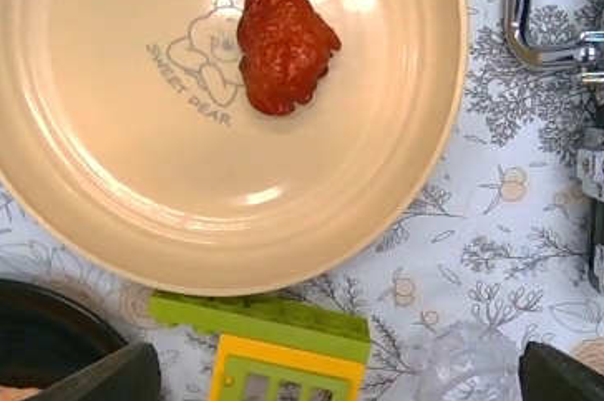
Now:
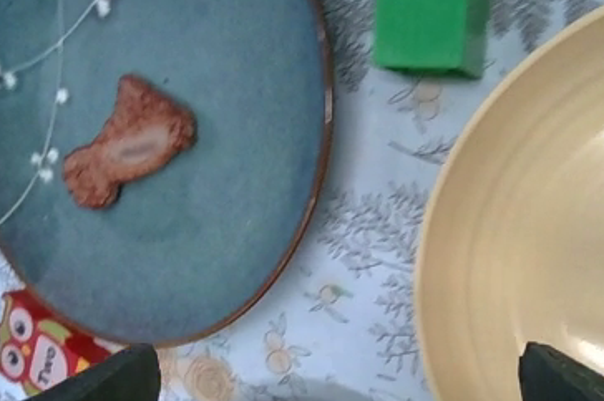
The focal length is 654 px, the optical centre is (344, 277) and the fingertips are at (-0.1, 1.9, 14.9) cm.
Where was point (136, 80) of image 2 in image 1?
out of view
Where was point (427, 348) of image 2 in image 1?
[15, 188]
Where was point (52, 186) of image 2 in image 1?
out of view
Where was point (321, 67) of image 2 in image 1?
out of view
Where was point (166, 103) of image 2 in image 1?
out of view
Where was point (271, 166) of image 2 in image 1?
out of view
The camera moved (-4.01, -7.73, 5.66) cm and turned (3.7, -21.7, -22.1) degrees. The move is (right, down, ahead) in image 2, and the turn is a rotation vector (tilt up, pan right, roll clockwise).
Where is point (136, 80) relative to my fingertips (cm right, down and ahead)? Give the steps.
Same point in image 1: out of view, so can't triangulate
Depth ≈ 28.6 cm
Right of the camera = (x - centre x) * depth / focal length = (136 - 344) * 28.6 / 654 = -9.1 cm
Down from the camera = (y - centre y) * depth / focal length = (80 - 277) * 28.6 / 654 = -8.6 cm
Offset = (right, down, depth) - fingertips = (-9.1, -8.6, 28.6) - (-0.1, 1.9, 14.9) = (-9.0, -10.5, 13.7) cm
If I closed now, would that point be between the fingertips? no
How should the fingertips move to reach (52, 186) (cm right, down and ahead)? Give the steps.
Same point in image 1: out of view, so can't triangulate
Depth ≈ 32.4 cm
Right of the camera ≈ -14.6 cm
Down from the camera ≈ -4.6 cm
Offset = (right, down, depth) - fingertips = (-14.6, -4.6, 32.4) - (-0.1, 1.9, 14.9) = (-14.5, -6.5, 17.5) cm
If I closed now, would that point be between the fingertips? no
